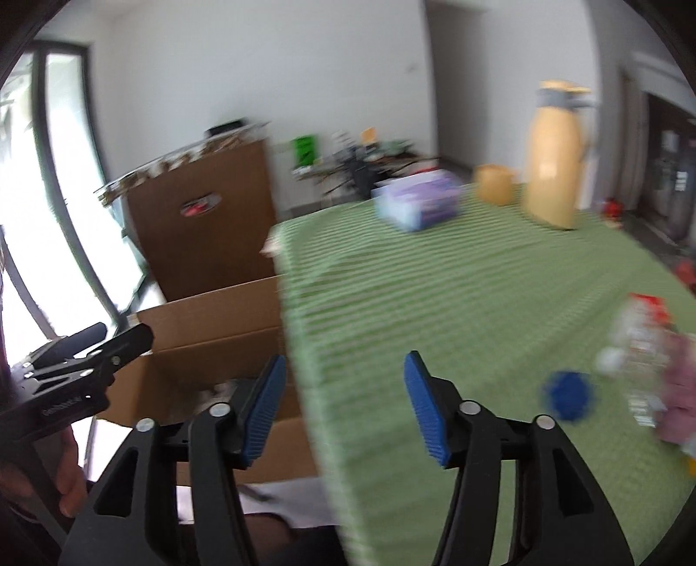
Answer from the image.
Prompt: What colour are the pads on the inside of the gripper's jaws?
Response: The pads are blue.

Prompt: So how far away from us is the spot at pixel 546,256 in this picture? Use centimetres. Number only.
Response: 33.8

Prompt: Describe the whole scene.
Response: A table covered with a green cloth holds a tall jug, a cup, a purple and white pack, a round blue item and some clear and pink items at the right. An open cardboard box sits to the left of the table, near a bright window, and a cluttered surface stands against the white wall behind. The black jaws of a gripper with blue pads are in the foreground.

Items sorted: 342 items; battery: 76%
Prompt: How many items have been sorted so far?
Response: 342 items

Prompt: How far away does the yellow jug @ 553,161 sit from the point where this was shot? Use centimetres. Number only.
Response: 34.9

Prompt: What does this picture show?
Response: A gripper's two jaws reach over a table with a green cloth in a white-walled room, with an open cardboard box beside the table.

Prompt: Please tell me the depth of the small yellow cup @ 494,185 as seen from the camera. Use centimetres. Number only.
Response: 49.0

